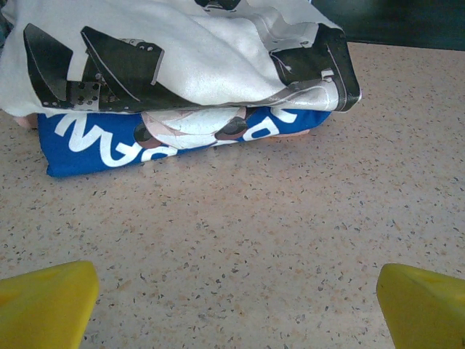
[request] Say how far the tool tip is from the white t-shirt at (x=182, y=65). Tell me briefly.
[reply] The gap is 128 millimetres.
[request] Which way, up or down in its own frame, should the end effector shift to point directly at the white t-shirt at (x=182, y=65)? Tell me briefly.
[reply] Move up.
